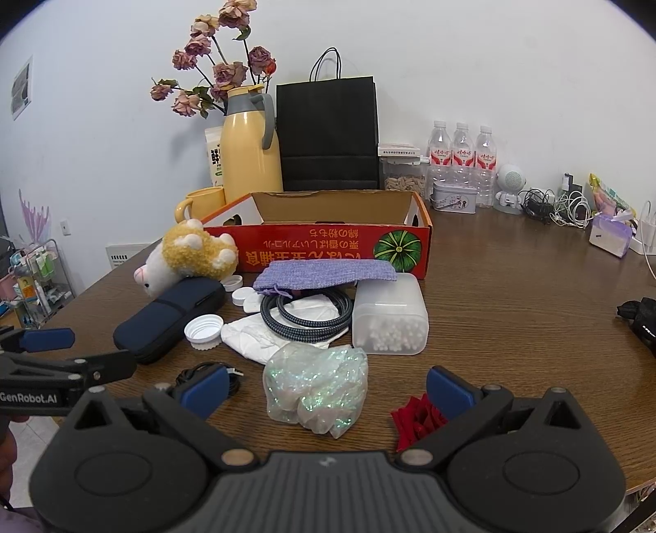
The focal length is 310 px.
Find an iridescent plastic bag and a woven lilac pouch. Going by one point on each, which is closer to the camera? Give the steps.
Iridescent plastic bag: at (315, 389), depth: about 17.6 cm
Woven lilac pouch: at (294, 274), depth: about 31.8 cm
Comparison: 17.6 < 31.8
Closer to the camera: iridescent plastic bag
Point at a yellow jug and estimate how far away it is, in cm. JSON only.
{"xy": [249, 139], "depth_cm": 57.5}
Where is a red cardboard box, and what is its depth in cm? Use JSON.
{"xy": [320, 224], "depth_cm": 36.0}
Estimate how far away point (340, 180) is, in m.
0.716
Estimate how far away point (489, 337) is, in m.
0.271
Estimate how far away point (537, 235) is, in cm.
53.4
